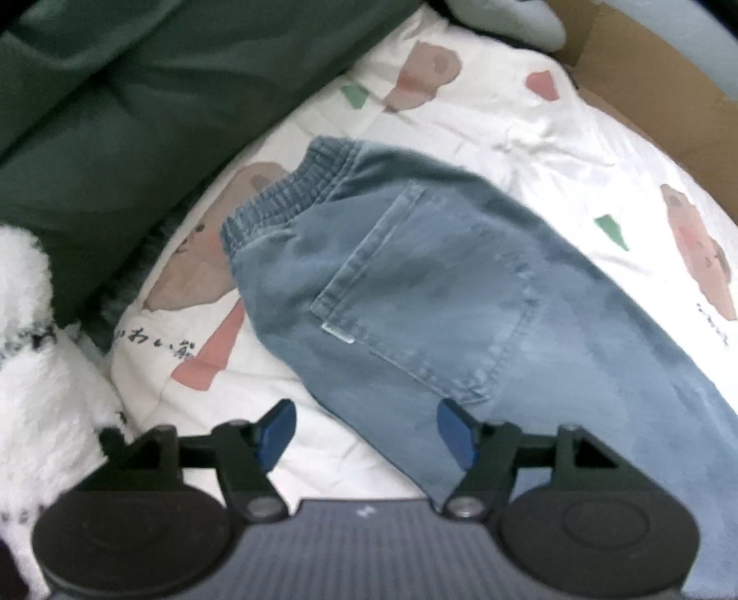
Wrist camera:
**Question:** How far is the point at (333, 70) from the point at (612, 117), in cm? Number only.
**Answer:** 45.5

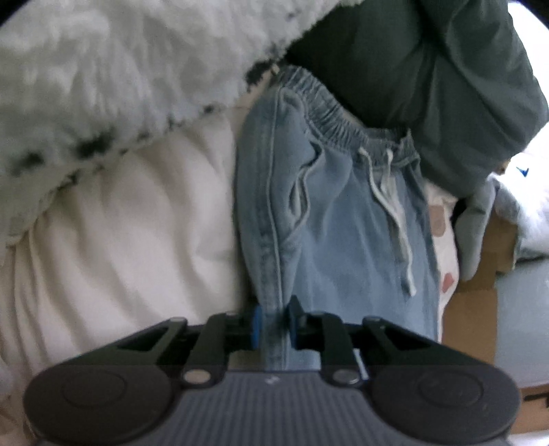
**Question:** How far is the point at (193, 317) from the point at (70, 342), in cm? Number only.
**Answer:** 7.0

